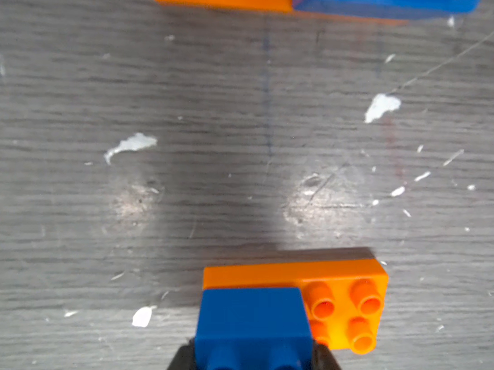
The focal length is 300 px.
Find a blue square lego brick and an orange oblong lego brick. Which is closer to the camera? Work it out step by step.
Blue square lego brick: pixel (253, 339), depth ~ 7.4 cm
Orange oblong lego brick: pixel (343, 288), depth ~ 9.6 cm
Comparison: 7.4 < 9.6
Closer: blue square lego brick
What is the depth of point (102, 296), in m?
0.10
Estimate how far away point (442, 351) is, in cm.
13.2
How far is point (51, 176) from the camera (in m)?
0.09
